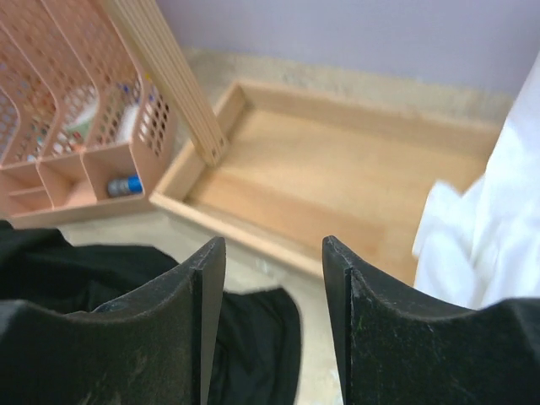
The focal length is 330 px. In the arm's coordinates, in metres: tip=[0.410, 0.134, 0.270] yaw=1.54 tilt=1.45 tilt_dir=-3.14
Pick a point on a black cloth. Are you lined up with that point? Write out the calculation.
Black cloth: at (64, 278)
Where the gripper would land, going straight down: (333, 339)
Offset right in the picture ≈ -0.247 m
Offset up in the picture ≈ 0.045 m
Picture right, in the arm's axes = (cos(yaw), sin(yaw)) = (cos(1.54), sin(1.54)) = (0.031, 1.000)
Picture up, in the arm's axes = (-sin(yaw), cos(yaw)) = (-1.000, 0.031)
Move = offset right * picture right + offset up * picture up = -0.247 * (0.031, 1.000) + 0.045 * (-1.000, 0.031) = (-0.053, -0.246) m
Target = tip + move = (0.410, 0.134) + (-0.053, -0.246) = (0.357, -0.112) m
Distance to move = sqrt((-0.053)^2 + (-0.246)^2) = 0.252 m
Lined up (within 0.02 m)? 0.252 >= 0.02, so no
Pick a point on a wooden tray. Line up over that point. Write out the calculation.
Wooden tray: at (315, 166)
Where the gripper would land, going straight down: (333, 339)
Offset right in the picture ≈ -0.003 m
Offset up in the picture ≈ 0.223 m
Picture right, in the arm's axes = (cos(yaw), sin(yaw)) = (cos(1.54), sin(1.54)) = (0.031, 1.000)
Picture up, in the arm's axes = (-sin(yaw), cos(yaw)) = (-1.000, 0.031)
Move = offset right * picture right + offset up * picture up = -0.003 * (0.031, 1.000) + 0.223 * (-1.000, 0.031) = (-0.223, 0.004) m
Target = tip + move = (0.410, 0.134) + (-0.223, 0.004) = (0.187, 0.138) m
Distance to move = sqrt((-0.223)^2 + 0.004^2) = 0.223 m
Lined up to begin with (within 0.02 m)? 0.223 >= 0.02, so no
